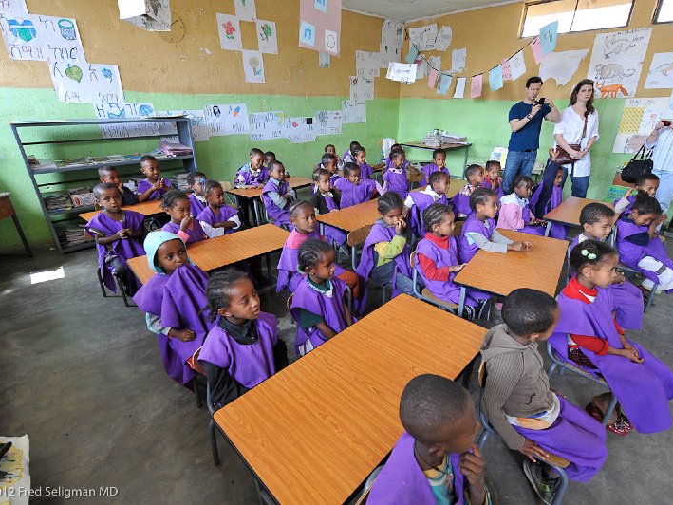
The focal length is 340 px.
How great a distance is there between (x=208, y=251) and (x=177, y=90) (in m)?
3.31

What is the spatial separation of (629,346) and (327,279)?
4.99 feet

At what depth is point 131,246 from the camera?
3.13 m

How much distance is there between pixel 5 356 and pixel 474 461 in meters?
3.19

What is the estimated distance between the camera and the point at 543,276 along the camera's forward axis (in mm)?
1978

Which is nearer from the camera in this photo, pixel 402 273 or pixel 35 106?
pixel 402 273

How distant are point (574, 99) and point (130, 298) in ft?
17.1

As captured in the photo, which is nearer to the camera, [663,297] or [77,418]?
[77,418]

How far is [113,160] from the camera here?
426 cm

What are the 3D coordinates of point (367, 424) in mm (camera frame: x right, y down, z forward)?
(102, 545, 1080)

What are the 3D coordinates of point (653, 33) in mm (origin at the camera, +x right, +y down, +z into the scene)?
(4185, -2881, 4341)

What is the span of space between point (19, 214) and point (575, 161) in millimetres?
6605

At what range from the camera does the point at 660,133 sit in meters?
3.77

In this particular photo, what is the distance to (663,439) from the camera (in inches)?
68.4

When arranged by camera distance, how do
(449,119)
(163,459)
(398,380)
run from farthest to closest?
1. (449,119)
2. (163,459)
3. (398,380)

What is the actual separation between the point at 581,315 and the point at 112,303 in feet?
11.7

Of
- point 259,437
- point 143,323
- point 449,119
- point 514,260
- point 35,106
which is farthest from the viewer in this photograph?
point 449,119

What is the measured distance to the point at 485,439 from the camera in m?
1.39

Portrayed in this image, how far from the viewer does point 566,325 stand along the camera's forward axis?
154 centimetres

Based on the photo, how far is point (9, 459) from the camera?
131cm

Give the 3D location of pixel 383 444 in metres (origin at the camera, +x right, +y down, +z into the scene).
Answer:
(0.14, 0.57, 1.01)

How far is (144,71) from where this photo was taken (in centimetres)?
445

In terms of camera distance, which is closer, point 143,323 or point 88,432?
point 88,432
